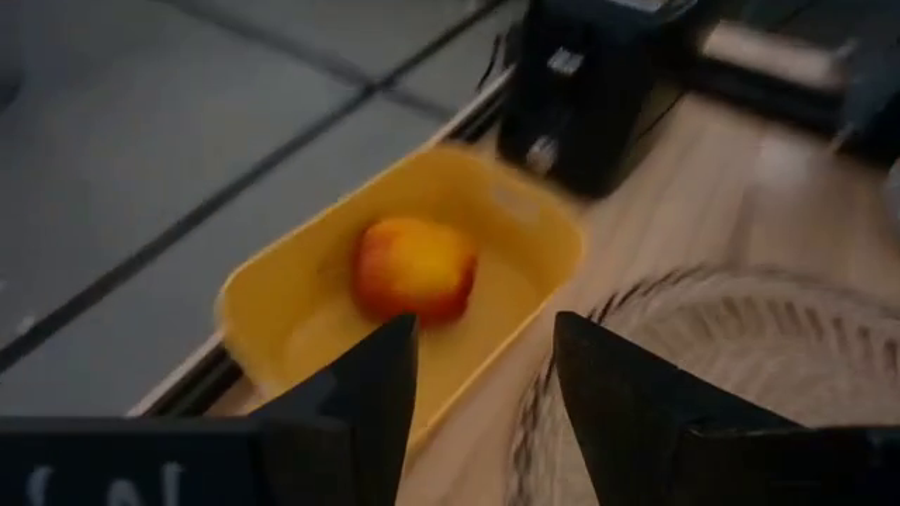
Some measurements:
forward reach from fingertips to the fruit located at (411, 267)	17 centimeters.
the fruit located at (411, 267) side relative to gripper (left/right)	Left.
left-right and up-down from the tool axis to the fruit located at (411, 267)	Left: 4 centimeters, down: 5 centimeters.
